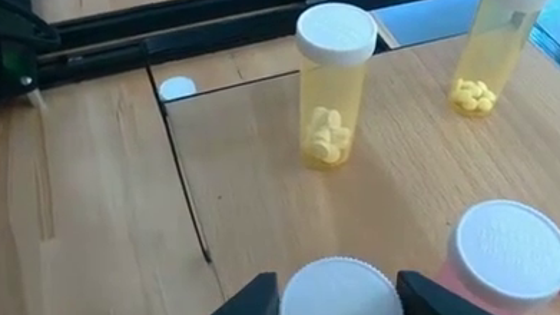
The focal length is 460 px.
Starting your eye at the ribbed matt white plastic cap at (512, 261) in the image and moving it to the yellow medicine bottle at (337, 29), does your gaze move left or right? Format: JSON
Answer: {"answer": "left"}
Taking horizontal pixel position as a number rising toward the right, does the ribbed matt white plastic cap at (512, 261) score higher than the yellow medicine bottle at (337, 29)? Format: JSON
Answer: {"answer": "yes"}
